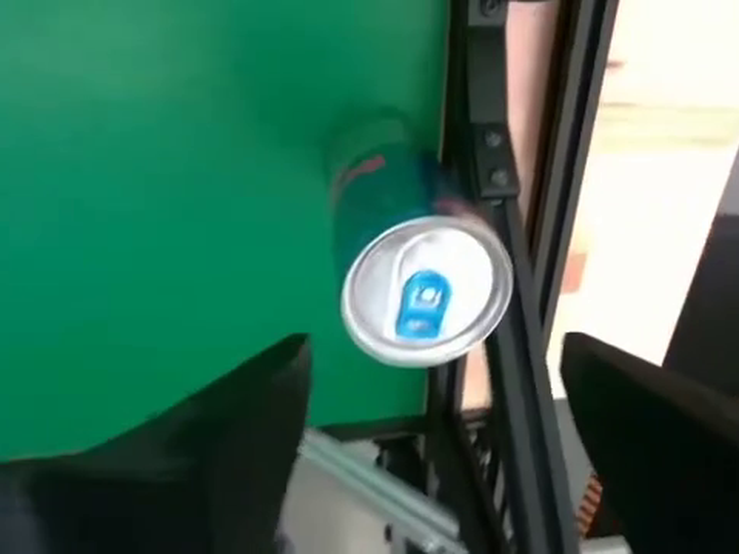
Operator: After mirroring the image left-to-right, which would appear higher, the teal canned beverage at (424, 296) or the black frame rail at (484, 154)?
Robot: The black frame rail.
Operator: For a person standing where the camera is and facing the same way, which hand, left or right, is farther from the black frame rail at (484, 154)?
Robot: Left.
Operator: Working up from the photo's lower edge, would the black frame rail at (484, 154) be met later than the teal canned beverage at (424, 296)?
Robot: Yes.
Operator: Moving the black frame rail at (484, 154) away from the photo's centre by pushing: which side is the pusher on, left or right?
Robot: Left.
